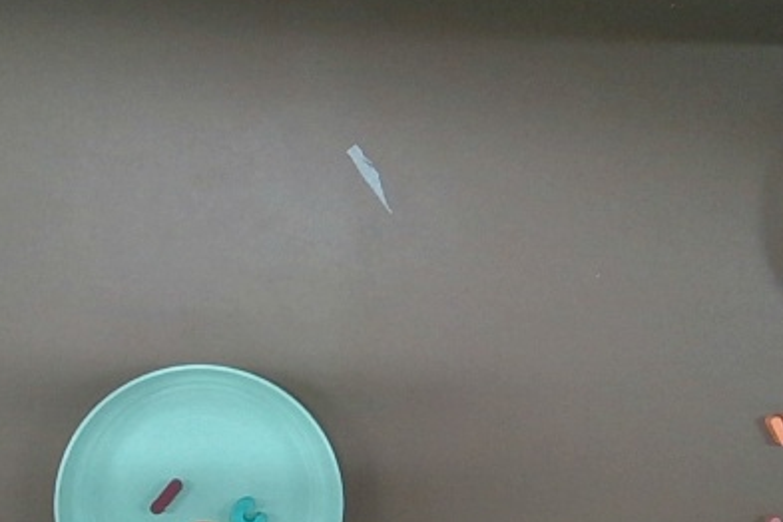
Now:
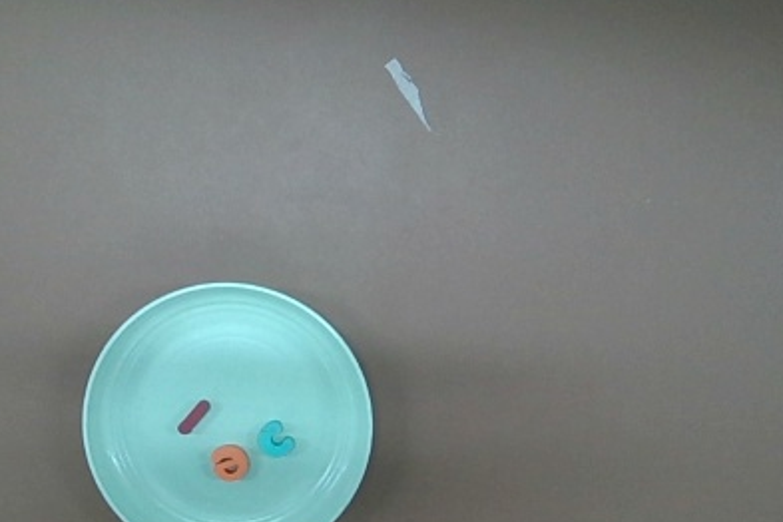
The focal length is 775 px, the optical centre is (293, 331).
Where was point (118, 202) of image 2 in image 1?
[87, 285]
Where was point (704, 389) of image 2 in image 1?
[656, 452]
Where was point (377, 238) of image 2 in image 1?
[342, 316]
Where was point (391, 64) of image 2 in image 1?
[352, 150]
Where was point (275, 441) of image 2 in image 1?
[248, 517]
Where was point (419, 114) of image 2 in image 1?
[380, 197]
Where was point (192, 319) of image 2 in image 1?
[163, 400]
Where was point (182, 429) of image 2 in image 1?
[154, 508]
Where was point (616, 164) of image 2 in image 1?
[567, 241]
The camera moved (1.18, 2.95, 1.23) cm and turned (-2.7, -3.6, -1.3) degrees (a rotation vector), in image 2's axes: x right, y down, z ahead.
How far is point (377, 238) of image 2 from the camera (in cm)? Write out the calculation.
Same point in image 1: (342, 316)
Lens distortion: small
Corrected for the turn = (342, 316) rotated by (2.7, 3.6, 1.3) degrees = (392, 281)
Shift in y = 281 - 238 = 43 px
Pixels from centre = 281 - 331 = -50 px
Depth = (focal length * move down - pixels from centre * move ahead) / shift = (775 * 2.95 - (-50) * 1.23) / 43 = (2286.25 - (-61.5)) / 43 = 2347.75 / 43 = 54.6 cm
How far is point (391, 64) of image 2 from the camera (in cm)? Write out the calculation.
Same point in image 1: (352, 150)
Lens distortion: small
Corrected for the turn = (352, 150) rotated by (2.7, 3.6, 1.3) degrees = (407, 112)
Shift in y = 112 - 64 = 48 px
Pixels from centre = 112 - 331 = -219 px
Depth = (focal length * move down - pixels from centre * move ahead) / shift = (775 * 2.95 - (-219) * 1.23) / 48 = (2286.25 - (-269.37)) / 48 = 2555.62 / 48 = 53.2 cm
